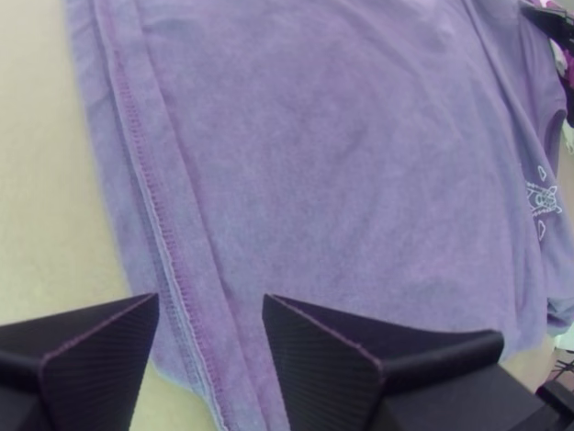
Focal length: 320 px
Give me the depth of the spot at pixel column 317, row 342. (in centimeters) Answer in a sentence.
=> The estimated depth of the spot at pixel column 317, row 342 from the camera is 6.9 centimeters.
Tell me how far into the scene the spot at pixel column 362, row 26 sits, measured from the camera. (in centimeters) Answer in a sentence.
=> The spot at pixel column 362, row 26 is at a depth of 19.8 centimeters.
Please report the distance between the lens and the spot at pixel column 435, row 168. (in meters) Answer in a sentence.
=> From where the picture was taken, the spot at pixel column 435, row 168 is about 0.213 meters away.
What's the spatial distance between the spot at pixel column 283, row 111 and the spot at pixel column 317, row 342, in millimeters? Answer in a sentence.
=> The spot at pixel column 283, row 111 and the spot at pixel column 317, row 342 sit about 129 millimeters from each other.
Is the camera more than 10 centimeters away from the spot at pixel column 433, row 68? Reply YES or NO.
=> YES.
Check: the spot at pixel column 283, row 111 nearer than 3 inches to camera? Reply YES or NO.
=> NO.
